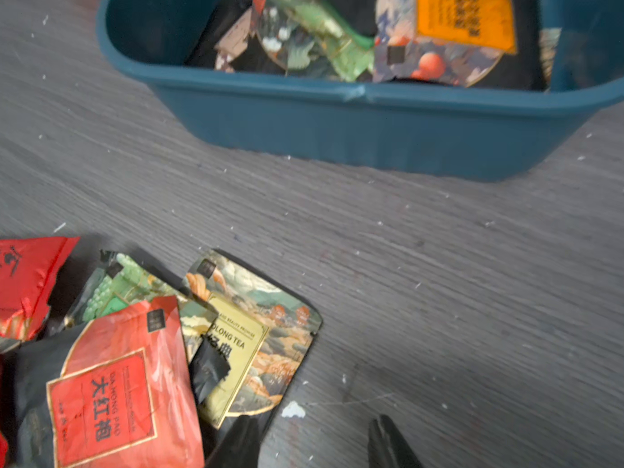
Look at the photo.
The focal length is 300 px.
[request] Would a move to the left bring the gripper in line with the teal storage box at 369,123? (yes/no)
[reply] no
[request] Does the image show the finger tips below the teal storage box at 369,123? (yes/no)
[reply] Yes.
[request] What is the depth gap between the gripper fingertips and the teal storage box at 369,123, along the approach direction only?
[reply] About 3.2 inches, forward only.
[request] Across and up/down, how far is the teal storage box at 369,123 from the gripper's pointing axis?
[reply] You'd move 0.8 inches right and 3.0 inches up.
